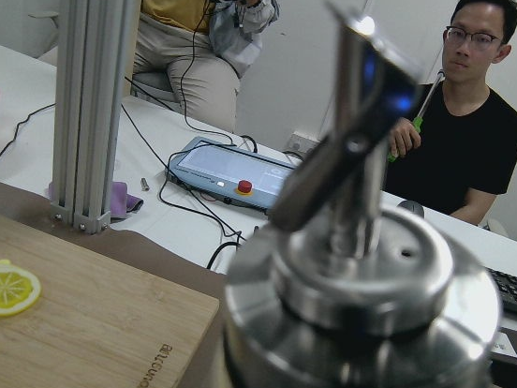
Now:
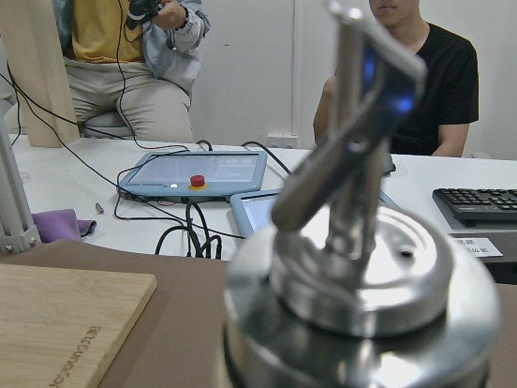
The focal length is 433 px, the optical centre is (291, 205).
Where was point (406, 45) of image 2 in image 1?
[461, 103]
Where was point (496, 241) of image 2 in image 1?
[513, 339]
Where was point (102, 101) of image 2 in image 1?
[156, 61]
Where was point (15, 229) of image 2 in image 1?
[95, 212]
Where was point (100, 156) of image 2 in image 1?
[149, 123]
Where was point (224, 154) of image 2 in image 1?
[269, 161]
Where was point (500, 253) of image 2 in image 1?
[516, 354]
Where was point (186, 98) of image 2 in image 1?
[238, 83]
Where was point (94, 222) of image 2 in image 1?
[141, 201]
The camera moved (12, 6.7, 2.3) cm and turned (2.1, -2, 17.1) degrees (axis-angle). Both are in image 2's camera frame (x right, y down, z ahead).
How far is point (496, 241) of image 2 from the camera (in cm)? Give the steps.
Match in image 1: (513, 339)
Lens distortion: small
Corrected for the turn = (513, 339) rotated by (-2.1, 2, -17.1) degrees = (568, 283)
Shift in x = 568 - 496 = 72 px
Pixels from centre = 568 - 291 = 277 px
Depth = (focal length · move right - pixels from centre · move ahead) / shift = (433 · 12 - 277 · 2.3) / 72 = (5196 - 637.1) / 72 = 4558.9 / 72 = 63.3 cm
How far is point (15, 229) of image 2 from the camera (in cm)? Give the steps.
Match in image 1: (95, 212)
Lens distortion: small
Corrected for the turn = (95, 212) rotated by (-2.1, 2, -17.1) degrees = (125, 282)
Shift in x = 125 - 15 = 110 px
Pixels from centre = 125 - 291 = -166 px
Depth = (focal length · move right - pixels from centre · move ahead) / shift = (433 · 12 - (-166) · 2.3) / 110 = (5196 - (-381.8)) / 110 = 5577.8 / 110 = 50.7 cm
